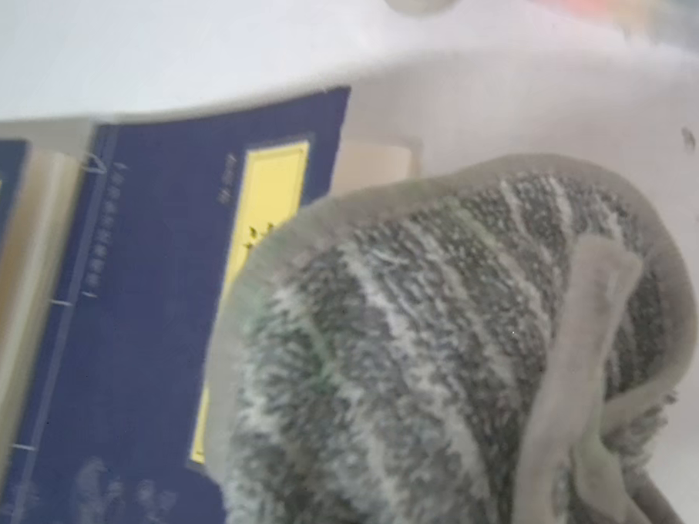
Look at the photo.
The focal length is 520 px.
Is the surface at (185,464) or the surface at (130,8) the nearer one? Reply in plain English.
It looks like the surface at (185,464) is nearer.
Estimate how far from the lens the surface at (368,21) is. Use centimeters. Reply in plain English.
Estimated at 21.6 cm.
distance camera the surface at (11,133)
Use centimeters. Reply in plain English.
I'd estimate 26.2 cm.
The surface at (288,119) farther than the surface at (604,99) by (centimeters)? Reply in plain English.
Something like 3.5 cm.
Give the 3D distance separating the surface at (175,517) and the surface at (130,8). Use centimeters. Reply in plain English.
approx 19.5 cm
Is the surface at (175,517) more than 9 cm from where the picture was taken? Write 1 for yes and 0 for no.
1
